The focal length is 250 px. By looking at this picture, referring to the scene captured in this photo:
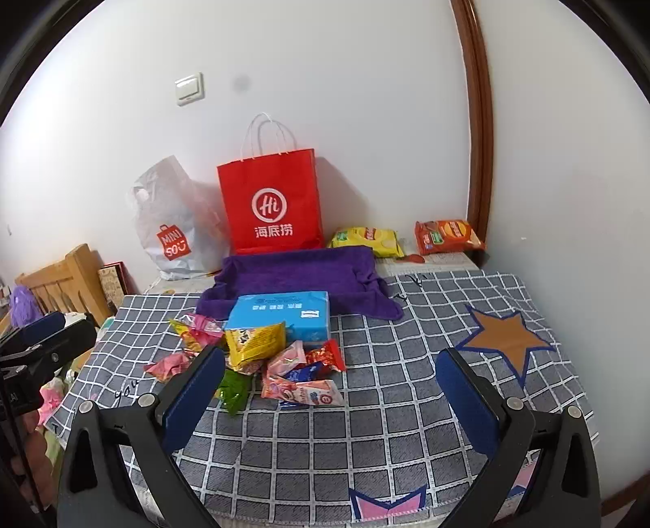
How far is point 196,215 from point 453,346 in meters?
0.603

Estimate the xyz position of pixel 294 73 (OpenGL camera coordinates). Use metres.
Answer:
(-0.089, 0.517, -0.480)

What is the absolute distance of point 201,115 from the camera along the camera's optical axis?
0.517 metres

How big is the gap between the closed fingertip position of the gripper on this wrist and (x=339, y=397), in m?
0.150

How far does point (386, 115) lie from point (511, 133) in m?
0.335

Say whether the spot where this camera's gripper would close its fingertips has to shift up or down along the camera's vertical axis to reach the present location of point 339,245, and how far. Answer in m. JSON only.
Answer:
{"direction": "up", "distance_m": 0.111}

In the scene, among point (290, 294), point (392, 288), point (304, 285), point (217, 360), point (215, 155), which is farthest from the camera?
point (215, 155)

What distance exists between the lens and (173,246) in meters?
0.559

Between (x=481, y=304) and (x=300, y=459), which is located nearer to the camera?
(x=300, y=459)

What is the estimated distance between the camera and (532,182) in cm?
40.5

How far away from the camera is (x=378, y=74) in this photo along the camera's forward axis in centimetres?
48.5

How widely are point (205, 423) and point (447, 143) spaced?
0.818m

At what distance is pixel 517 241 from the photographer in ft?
1.659

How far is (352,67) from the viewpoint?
0.475 meters

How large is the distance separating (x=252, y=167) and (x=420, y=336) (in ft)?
1.597

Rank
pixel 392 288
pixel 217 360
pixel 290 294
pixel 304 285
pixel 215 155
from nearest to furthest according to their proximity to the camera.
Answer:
pixel 217 360 → pixel 290 294 → pixel 392 288 → pixel 304 285 → pixel 215 155

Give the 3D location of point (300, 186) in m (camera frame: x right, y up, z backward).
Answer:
(-0.065, 0.202, -0.535)

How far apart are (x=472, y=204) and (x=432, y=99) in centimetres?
33.2

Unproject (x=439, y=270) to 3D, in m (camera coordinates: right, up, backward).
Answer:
(0.253, 0.014, -0.543)

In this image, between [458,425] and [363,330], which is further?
[363,330]

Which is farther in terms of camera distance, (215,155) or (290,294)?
(215,155)

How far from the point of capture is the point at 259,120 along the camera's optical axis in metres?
0.544

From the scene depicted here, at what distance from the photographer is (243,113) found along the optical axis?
52.9 centimetres

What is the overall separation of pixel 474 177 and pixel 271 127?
23.09 inches

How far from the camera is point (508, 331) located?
339 mm

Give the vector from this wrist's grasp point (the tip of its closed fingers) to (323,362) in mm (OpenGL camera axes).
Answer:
(-9, -76, -187)

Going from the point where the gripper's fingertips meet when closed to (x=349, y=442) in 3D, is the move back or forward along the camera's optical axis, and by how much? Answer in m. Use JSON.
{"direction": "forward", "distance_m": 0.107}
